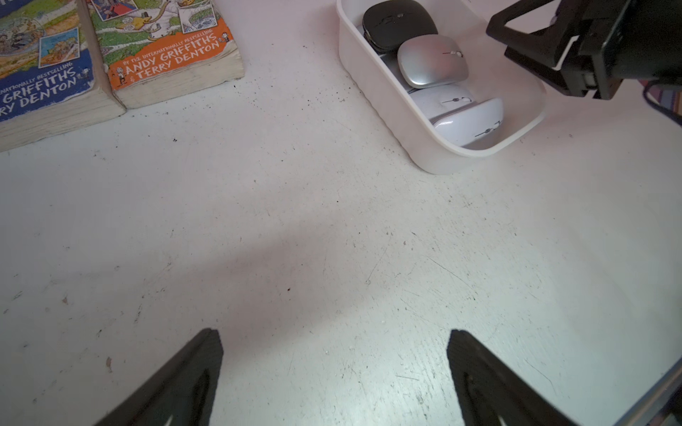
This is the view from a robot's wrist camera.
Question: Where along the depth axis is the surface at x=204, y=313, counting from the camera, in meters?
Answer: 0.206 m

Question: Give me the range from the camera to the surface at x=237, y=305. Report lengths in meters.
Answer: 0.211 m

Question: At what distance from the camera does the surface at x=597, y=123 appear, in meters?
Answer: 0.356 m

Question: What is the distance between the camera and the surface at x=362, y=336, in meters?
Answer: 0.216 m

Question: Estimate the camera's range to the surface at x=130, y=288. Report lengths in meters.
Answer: 0.204 m

